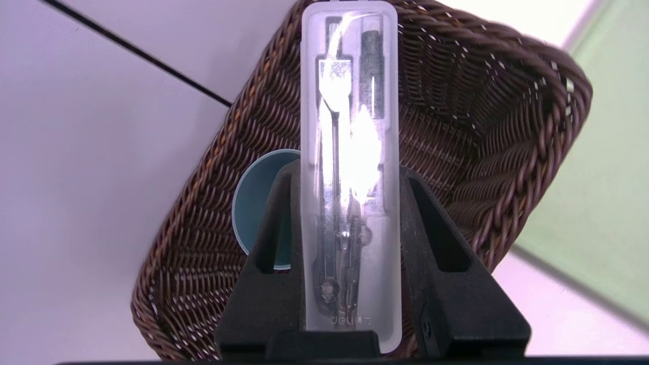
### Which object, point x=228, y=84 or point x=380, y=113, has more distance to the camera?
(A) point x=228, y=84 (B) point x=380, y=113
A

### Which object, point x=311, y=158 or point x=611, y=279, has more distance to the camera?
(A) point x=311, y=158 (B) point x=611, y=279
B

### Which object, point x=39, y=46 or point x=405, y=156, has more distance to the camera?
(A) point x=405, y=156 (B) point x=39, y=46
A

### Could you estimate how far point x=610, y=306 is from the camera?
(A) 47.3 cm (B) 22.2 cm
B

### Find the real distance, not the image one, between point x=39, y=46 and point x=380, y=113.
(A) 8.8 cm (B) 15.1 cm
B

